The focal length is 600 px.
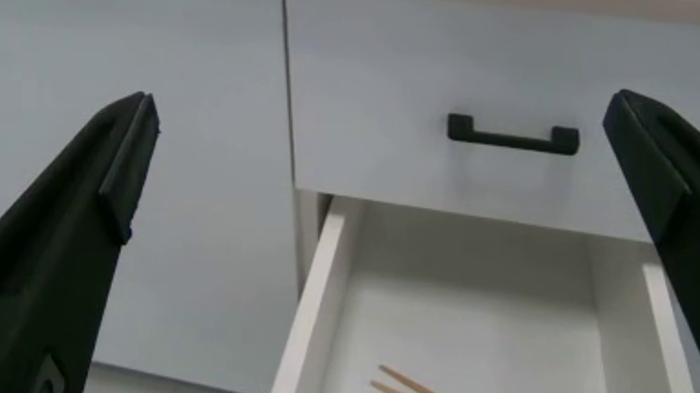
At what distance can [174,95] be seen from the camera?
0.53 m

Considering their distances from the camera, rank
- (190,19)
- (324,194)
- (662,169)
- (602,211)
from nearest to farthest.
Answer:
(662,169) < (190,19) < (602,211) < (324,194)

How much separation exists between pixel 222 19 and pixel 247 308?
1.220 feet

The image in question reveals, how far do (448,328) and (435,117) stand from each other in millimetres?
281

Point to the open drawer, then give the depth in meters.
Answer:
(488, 348), 0.664 meters

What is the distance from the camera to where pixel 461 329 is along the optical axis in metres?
0.68

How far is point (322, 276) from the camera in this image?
0.56 meters

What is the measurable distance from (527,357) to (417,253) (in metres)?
0.17

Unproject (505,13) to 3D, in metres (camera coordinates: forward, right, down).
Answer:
(0.422, 0.110, -0.130)

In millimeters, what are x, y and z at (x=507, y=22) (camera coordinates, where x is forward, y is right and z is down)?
(427, 112, -125)

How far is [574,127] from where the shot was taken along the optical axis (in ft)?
1.57

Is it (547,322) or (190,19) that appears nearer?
(190,19)

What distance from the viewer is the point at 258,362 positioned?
2.609 feet

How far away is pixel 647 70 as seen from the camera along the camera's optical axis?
43.4 cm

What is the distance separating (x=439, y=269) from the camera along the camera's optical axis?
72.5cm

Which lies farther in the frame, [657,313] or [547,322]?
[547,322]

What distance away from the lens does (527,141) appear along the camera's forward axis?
0.47m

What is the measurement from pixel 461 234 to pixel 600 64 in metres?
0.35
